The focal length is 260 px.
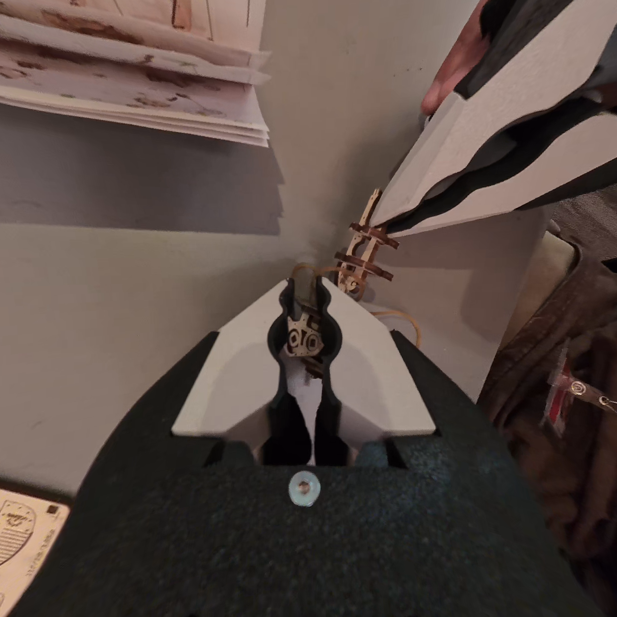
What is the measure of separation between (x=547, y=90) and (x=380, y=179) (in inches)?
3.63

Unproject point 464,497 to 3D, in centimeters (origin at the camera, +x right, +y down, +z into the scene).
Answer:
(3.1, 3.8, 5.2)

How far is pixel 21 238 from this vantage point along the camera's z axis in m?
0.130

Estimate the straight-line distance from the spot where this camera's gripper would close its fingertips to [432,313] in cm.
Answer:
10.4

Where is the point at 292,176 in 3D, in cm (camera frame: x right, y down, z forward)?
(-1.0, -8.3, 16.2)

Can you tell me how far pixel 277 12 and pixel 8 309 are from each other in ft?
0.728

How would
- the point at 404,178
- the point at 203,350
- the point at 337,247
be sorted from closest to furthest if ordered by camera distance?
the point at 203,350
the point at 404,178
the point at 337,247

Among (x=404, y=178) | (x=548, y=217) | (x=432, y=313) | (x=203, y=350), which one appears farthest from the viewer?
(x=548, y=217)

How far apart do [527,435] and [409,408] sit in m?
0.286

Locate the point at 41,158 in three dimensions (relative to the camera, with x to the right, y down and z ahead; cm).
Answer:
(-13.4, -7.5, 13.0)

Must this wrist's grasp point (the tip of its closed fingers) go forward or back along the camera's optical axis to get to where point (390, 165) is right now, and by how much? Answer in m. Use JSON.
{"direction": "forward", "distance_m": 0.026}

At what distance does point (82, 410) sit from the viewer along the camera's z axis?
0.141 m

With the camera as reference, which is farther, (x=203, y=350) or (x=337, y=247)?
(x=337, y=247)

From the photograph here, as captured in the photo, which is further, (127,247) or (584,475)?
(584,475)

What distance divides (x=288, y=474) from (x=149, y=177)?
0.162 meters

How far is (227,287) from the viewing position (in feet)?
0.514

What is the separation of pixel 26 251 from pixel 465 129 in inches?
8.33

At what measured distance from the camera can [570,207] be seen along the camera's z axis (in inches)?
44.38

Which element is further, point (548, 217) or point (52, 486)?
point (548, 217)

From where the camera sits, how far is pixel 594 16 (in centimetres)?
8.0

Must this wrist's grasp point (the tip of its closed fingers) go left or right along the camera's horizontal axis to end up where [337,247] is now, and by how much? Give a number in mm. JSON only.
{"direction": "right", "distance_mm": 19}

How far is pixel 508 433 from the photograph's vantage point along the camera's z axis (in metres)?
0.267

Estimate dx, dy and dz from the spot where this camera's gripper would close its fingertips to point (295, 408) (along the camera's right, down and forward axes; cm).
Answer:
(-0.9, 8.1, 1.9)

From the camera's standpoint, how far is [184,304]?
151 mm

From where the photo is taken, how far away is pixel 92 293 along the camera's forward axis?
0.456 ft

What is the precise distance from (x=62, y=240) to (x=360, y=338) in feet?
0.520

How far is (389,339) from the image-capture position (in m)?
0.092
